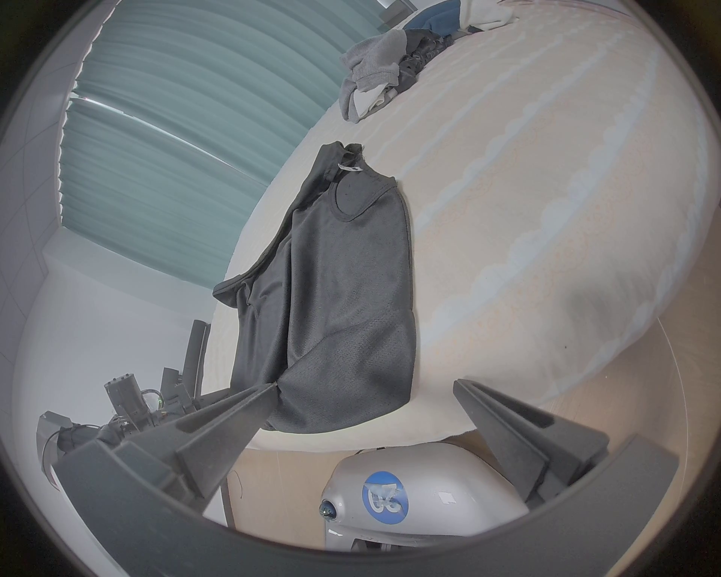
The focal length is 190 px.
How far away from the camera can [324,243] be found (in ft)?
0.783

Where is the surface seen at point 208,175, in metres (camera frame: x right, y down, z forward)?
(-1.262, -0.941, 1.215)

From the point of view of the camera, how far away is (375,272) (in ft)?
0.514

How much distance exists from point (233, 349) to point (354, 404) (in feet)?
1.476

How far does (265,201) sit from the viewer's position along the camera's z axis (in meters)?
0.937

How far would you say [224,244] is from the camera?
1.769m

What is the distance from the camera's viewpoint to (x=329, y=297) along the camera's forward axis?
190 mm

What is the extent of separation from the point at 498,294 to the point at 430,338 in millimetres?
46

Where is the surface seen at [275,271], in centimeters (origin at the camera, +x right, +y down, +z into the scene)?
(-15.4, -3.1, 33.6)

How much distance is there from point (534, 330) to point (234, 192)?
1.984 metres

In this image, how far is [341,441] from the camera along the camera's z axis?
0.139 metres

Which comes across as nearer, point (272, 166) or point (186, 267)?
point (272, 166)

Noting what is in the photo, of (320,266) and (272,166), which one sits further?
(272,166)

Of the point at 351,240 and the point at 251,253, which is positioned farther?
the point at 251,253

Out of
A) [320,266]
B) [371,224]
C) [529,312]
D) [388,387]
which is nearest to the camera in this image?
[529,312]

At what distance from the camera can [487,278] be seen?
97 mm

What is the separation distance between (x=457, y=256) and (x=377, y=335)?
0.073 m

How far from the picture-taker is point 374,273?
0.157 meters

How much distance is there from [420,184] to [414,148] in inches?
2.62

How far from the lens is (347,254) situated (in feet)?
0.636

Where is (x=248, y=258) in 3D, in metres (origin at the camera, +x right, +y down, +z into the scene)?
(-0.400, -0.109, 0.635)

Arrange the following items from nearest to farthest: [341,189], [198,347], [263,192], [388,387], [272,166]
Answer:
1. [388,387]
2. [341,189]
3. [272,166]
4. [263,192]
5. [198,347]

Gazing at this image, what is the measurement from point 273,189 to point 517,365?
1085 mm
